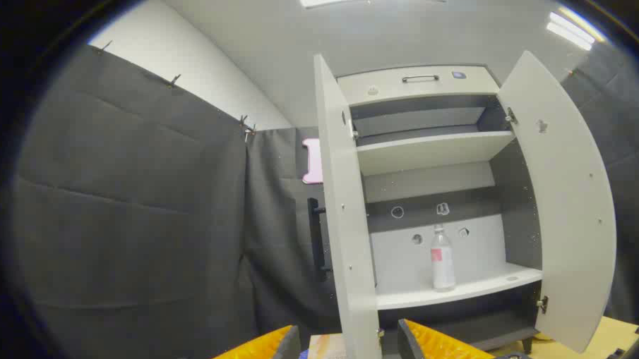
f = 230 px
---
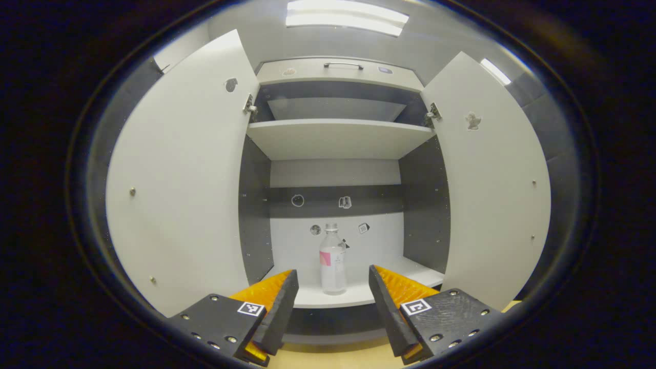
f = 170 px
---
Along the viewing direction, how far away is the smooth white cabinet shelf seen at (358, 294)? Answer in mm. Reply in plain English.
The depth at the smooth white cabinet shelf seen at (358, 294) is 317 millimeters.
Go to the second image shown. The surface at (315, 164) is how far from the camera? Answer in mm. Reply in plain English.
The surface at (315, 164) lies at roughly 590 millimeters from the camera.
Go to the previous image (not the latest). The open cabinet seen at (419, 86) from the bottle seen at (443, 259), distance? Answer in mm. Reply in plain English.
A string stretched from the open cabinet seen at (419, 86) to the bottle seen at (443, 259) would measure 588 millimeters.
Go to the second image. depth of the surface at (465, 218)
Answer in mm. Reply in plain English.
The surface at (465, 218) is at a depth of 261 millimeters.
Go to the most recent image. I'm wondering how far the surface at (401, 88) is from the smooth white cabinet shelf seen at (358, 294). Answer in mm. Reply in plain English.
The 3D distance between the smooth white cabinet shelf seen at (358, 294) and the surface at (401, 88) comes to 666 millimeters.
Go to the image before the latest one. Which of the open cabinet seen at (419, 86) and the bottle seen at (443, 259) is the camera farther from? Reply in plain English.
Comparing the open cabinet seen at (419, 86) with the bottle seen at (443, 259), the object at greater depth is the open cabinet.
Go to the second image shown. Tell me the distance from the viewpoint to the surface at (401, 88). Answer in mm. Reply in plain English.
The surface at (401, 88) lies at roughly 383 millimeters from the camera.
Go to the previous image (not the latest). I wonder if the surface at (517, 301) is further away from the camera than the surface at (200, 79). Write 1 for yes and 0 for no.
0
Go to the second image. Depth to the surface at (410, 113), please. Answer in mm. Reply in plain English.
From where the picture was taken, the surface at (410, 113) is about 462 millimeters away.
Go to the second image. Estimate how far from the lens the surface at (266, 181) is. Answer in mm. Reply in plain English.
The distance from the camera to the surface at (266, 181) is 524 millimeters.
